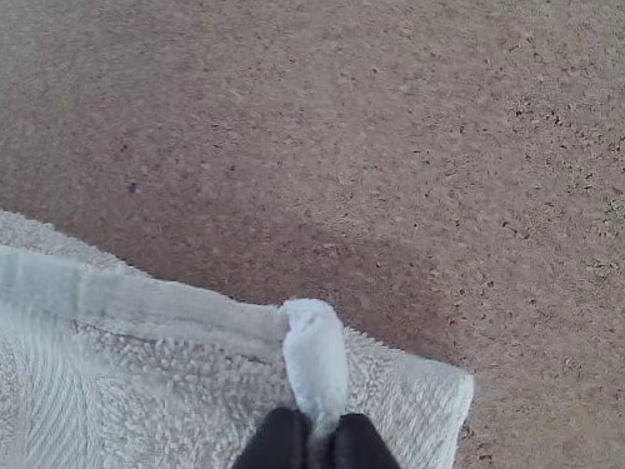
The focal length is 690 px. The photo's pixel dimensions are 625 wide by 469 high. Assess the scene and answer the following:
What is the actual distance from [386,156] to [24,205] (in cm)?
12.2

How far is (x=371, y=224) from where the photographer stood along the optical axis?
16.6 centimetres

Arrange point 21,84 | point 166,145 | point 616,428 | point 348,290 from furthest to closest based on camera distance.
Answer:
1. point 21,84
2. point 166,145
3. point 348,290
4. point 616,428

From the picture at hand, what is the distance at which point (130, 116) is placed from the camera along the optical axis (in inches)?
7.61

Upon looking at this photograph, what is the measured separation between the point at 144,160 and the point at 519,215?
0.342 feet

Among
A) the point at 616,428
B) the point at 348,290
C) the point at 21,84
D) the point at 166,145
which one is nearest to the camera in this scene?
the point at 616,428

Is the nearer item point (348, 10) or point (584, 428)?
point (584, 428)

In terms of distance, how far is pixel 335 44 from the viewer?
0.558 feet

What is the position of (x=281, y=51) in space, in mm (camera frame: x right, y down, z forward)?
(-8, -48, 176)

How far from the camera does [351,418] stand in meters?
0.089

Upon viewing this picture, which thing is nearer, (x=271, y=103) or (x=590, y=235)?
(x=590, y=235)

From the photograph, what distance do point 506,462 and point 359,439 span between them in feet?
0.294

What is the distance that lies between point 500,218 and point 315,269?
0.155 feet

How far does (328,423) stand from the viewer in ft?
0.326

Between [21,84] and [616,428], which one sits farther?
[21,84]

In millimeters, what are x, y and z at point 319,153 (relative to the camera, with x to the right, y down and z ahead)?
(2, -20, 171)

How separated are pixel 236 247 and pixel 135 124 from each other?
50 millimetres

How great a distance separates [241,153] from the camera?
18.0 cm

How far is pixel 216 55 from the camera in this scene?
0.183 metres

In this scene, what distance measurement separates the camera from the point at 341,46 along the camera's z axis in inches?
6.67

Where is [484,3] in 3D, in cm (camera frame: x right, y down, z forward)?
(4.2, -5.7, 15.6)

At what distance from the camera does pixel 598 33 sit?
14.5 cm

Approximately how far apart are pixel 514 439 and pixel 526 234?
0.161 feet
